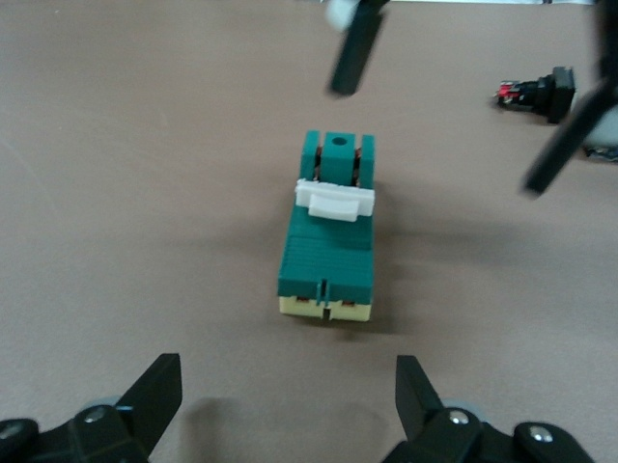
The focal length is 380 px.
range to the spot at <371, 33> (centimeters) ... 16.7
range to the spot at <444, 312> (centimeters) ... 18.7
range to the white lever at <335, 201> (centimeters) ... 17.7
